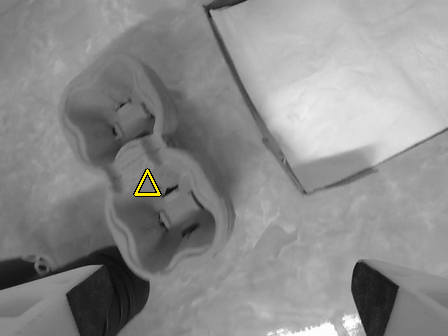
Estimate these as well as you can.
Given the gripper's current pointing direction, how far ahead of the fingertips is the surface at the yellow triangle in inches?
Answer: 6.1
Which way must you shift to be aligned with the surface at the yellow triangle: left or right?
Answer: left
